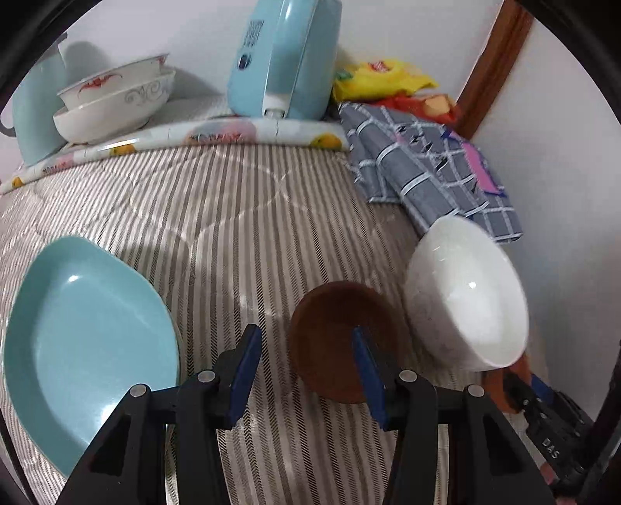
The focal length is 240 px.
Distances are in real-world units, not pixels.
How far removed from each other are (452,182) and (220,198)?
0.886 ft

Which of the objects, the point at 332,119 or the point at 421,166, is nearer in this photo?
the point at 421,166

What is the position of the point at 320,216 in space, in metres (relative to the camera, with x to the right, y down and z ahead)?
(0.012, -0.048, 0.209)

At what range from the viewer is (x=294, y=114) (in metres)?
0.250

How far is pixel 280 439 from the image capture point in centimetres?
11.4

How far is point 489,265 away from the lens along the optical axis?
16.9cm

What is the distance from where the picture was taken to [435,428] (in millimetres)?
49

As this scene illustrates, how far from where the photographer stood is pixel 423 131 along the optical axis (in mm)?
238

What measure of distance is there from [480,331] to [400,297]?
82 mm

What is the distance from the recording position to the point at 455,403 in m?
0.062

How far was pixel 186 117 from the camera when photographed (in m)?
0.262

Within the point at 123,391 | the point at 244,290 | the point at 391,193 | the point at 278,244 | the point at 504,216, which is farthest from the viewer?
the point at 504,216

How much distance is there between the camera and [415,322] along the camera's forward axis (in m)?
0.144

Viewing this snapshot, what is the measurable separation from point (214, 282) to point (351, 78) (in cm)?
34.2

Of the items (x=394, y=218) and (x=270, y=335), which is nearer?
(x=270, y=335)

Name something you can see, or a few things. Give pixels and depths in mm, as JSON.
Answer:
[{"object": "fruit-printed mat", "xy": [217, 134], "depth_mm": 216}, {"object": "brown clay bowl", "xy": [334, 330], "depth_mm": 143}]

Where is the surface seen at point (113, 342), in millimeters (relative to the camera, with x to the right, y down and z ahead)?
(-120, 45, 107)

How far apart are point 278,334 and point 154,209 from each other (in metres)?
0.152
